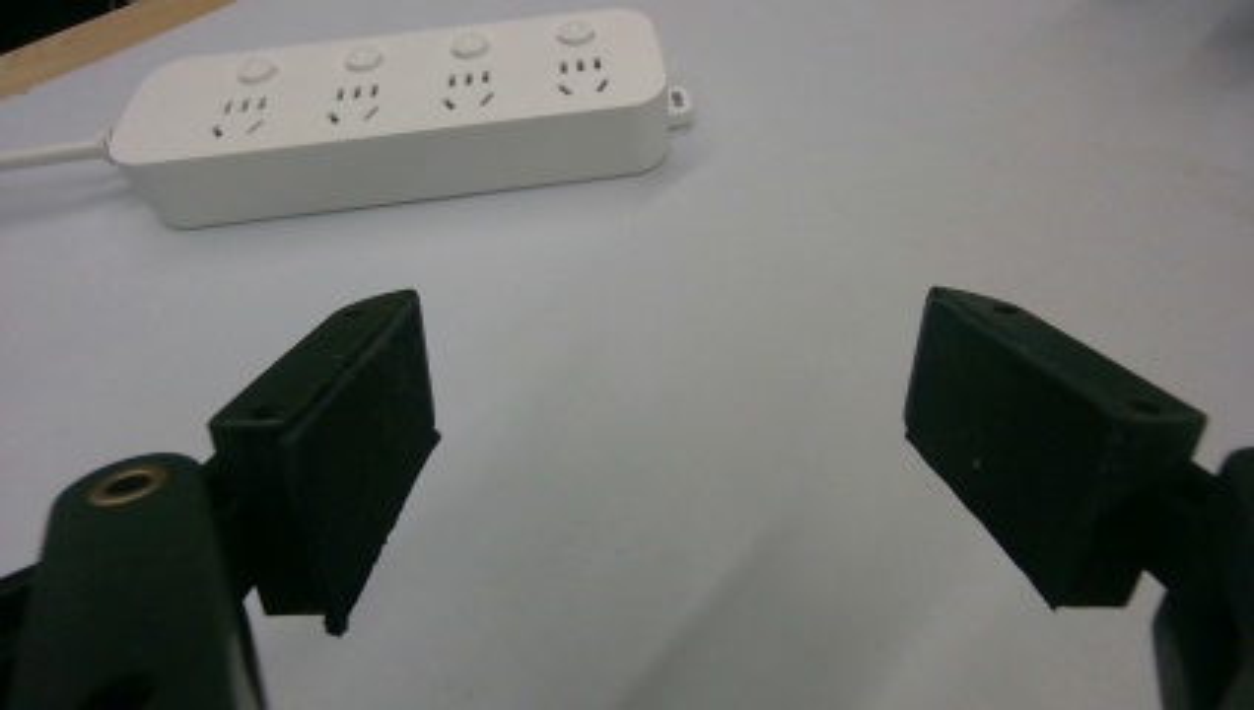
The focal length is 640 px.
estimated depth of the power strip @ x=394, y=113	23.0 cm
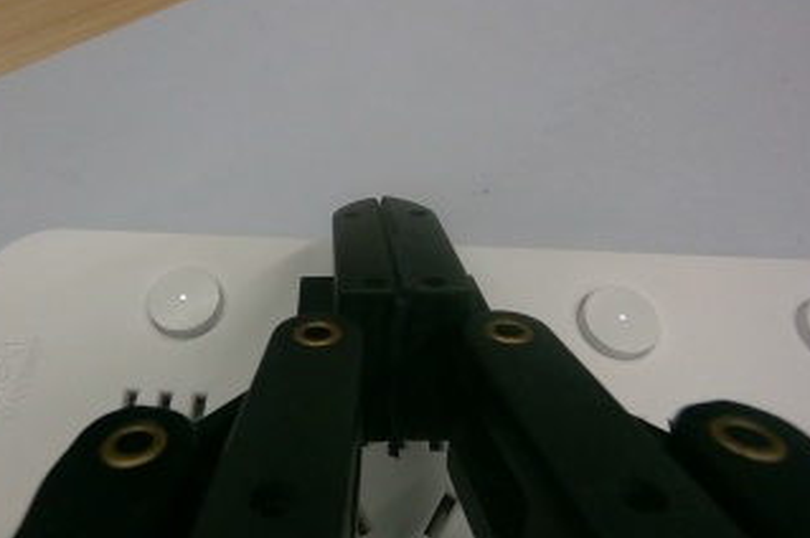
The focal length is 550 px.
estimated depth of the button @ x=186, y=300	10.8 cm
